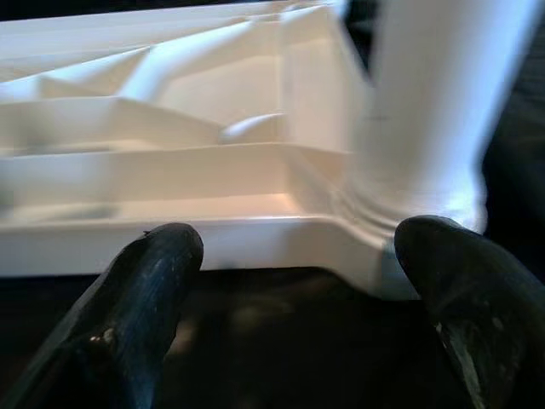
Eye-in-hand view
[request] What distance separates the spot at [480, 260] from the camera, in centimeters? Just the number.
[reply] 6.9
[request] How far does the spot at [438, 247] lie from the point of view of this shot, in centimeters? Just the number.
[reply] 8.1
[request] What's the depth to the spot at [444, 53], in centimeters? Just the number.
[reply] 8.1
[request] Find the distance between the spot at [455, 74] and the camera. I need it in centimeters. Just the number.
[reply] 8.3
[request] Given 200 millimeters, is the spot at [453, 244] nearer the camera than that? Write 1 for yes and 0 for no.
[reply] 1
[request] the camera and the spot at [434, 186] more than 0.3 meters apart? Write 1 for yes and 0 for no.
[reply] 0
